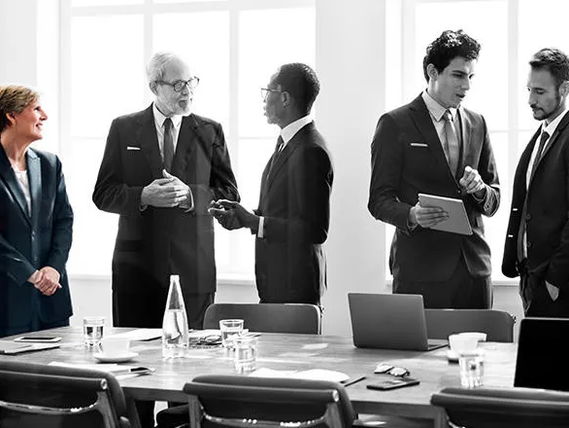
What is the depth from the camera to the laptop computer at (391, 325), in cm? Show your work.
Edges: (352, 339), (446, 342)
True size across the line of sight ~ 34.0 cm
Apparent size = sqrt((446 - 352)**2 + (342 - 339)**2) = 94 px
Focal length ~ 1080 px
Distance from the camera = focal length * true size / apparent size = 1080 * 34.0 / 94 = 390.6 cm
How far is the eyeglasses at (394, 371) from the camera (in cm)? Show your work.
Edges: (375, 367), (410, 373)
True size across the line of sight ~ 11.2 cm
Apparent size = sqrt((410 - 375)**2 + (373 - 367)**2) = 36 px
Distance from the camera = focal length * true size / apparent size = 1080 * 11.2 / 36 = 336.0 cm
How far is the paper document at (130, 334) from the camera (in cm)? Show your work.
Edges: (105, 336), (162, 336)
True size across the line of sight ~ 23.4 cm
Apparent size = 162 - 105 = 57 px
Distance from the camera = focal length * true size / apparent size = 1080 * 23.4 / 57 = 443.4 cm
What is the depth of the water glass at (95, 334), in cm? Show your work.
Edges: (93, 316), (93, 348)
True size across the line of sight ~ 12.1 cm
Apparent size = 348 - 316 = 32 px
Distance from the camera = focal length * true size / apparent size = 1080 * 12.1 / 32 = 408.4 cm
